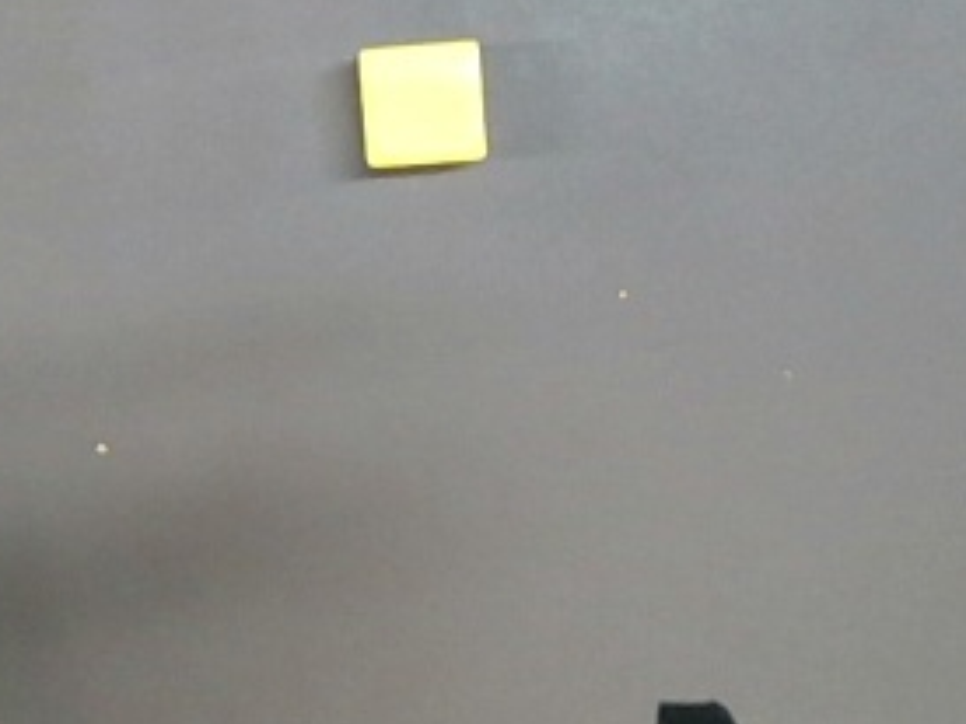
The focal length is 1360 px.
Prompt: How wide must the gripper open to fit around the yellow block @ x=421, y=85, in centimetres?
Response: 4.8

